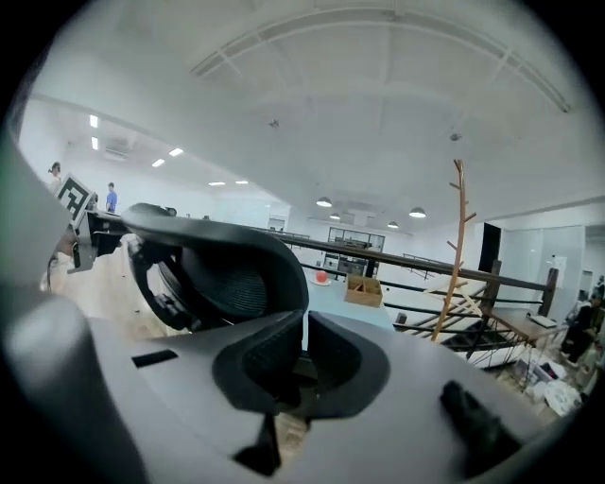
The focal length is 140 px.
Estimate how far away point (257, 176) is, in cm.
376.4
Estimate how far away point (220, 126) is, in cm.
219.4
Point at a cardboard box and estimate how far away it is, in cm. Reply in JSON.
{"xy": [364, 289], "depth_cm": 73.9}
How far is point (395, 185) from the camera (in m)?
4.728
